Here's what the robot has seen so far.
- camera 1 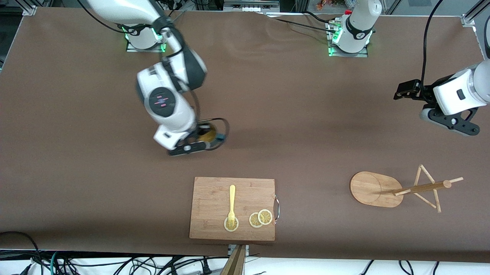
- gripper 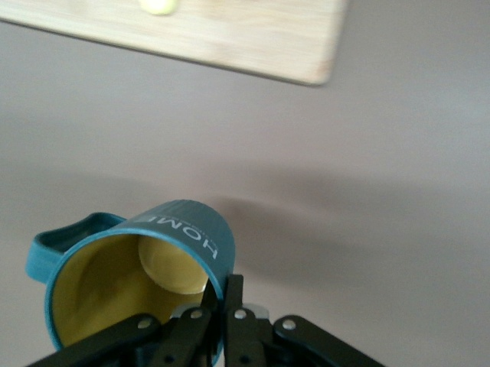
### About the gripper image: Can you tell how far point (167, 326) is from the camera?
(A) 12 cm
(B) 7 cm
A

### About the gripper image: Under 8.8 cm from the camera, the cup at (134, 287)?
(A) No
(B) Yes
A

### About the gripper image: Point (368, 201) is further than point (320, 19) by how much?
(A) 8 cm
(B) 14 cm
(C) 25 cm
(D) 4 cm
D

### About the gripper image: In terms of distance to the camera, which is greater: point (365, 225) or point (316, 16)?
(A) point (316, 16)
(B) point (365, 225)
B

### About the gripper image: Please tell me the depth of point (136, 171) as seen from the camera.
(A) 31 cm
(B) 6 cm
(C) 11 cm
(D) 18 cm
A

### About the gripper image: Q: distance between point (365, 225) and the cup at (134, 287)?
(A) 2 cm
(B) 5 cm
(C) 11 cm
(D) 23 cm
D

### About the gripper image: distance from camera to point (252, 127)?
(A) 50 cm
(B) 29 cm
B

